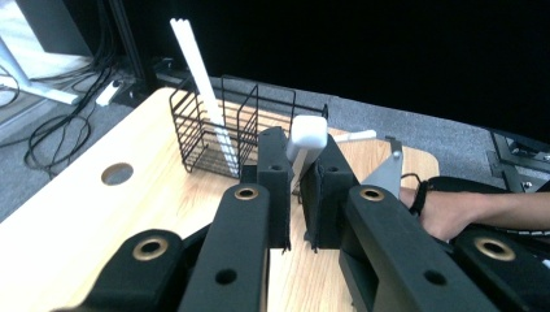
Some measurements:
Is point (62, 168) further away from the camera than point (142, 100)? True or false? false
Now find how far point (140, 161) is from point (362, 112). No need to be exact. approximately 1.4 metres
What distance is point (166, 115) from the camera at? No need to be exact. approximately 0.6 metres
